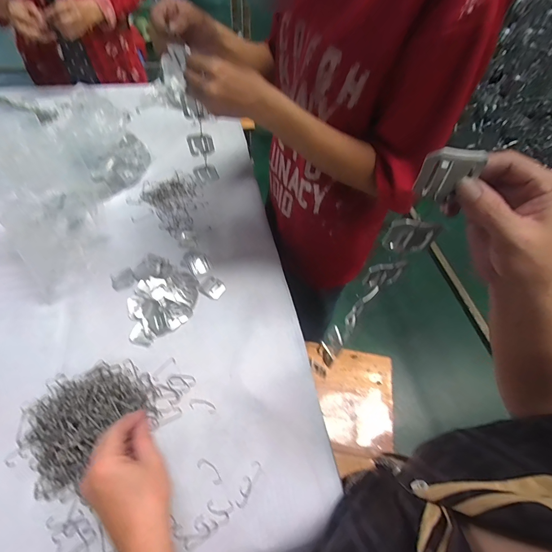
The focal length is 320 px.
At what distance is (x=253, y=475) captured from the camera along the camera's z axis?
446 mm

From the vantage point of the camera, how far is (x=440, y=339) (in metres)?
1.48

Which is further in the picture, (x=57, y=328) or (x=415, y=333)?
(x=415, y=333)

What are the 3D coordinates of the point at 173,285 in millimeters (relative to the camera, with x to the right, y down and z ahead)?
(-189, 18, 596)

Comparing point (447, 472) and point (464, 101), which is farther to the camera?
point (464, 101)

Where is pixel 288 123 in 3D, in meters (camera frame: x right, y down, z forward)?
(0.016, -0.204, 0.433)

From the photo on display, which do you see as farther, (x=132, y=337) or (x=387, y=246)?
(x=132, y=337)

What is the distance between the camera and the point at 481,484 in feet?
0.75

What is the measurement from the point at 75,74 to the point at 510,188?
132.7 centimetres

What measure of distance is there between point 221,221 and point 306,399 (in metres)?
0.41

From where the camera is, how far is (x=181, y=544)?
399mm

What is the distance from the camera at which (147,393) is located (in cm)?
49.7

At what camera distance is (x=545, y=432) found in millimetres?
260

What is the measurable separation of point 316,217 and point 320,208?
0.02 metres

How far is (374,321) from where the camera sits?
1.51 m

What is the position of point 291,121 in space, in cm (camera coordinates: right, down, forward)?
(2.1, -20.5, 43.0)

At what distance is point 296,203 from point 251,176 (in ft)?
0.85

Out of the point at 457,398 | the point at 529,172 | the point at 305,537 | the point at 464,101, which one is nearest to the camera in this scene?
the point at 529,172

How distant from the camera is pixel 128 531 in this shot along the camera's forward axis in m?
0.27

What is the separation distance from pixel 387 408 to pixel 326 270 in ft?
1.05

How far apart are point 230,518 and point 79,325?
0.39 metres

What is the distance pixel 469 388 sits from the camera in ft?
4.45

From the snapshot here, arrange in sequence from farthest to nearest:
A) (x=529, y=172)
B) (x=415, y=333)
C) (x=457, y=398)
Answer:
(x=415, y=333)
(x=457, y=398)
(x=529, y=172)
